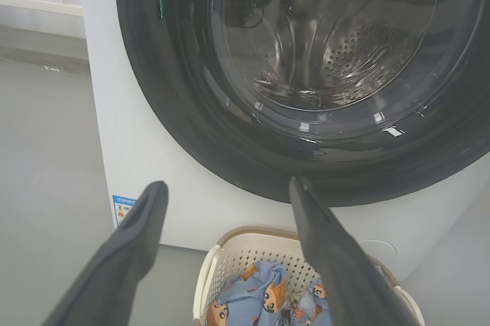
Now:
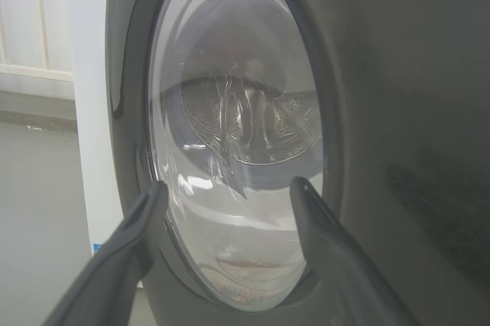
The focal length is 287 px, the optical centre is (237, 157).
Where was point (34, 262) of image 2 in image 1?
[51, 211]
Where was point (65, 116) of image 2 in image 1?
[83, 56]
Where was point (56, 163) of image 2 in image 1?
[75, 107]
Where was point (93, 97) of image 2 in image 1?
[106, 14]
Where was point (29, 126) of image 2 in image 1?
[47, 67]
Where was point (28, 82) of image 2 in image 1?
[45, 19]
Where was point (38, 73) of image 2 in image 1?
[54, 8]
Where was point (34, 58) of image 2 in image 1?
out of view
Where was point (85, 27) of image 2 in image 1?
out of view
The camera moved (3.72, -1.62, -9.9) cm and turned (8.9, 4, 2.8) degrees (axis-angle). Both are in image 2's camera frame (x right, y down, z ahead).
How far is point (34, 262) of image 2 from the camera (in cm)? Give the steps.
Match in image 1: (51, 211)
Lens distortion: too large to triangulate
Depth by eye ≈ 67.5 cm
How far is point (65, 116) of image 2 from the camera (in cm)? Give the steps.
Match in image 1: (83, 56)
Lens distortion: small
With the camera's turn undone = (83, 56) rotated by (-8.9, -4, -2.8) degrees = (59, 109)
Disparity in y = 109 − 116 = -7 px, too small to triangulate
Depth by eye ≈ 131.5 cm
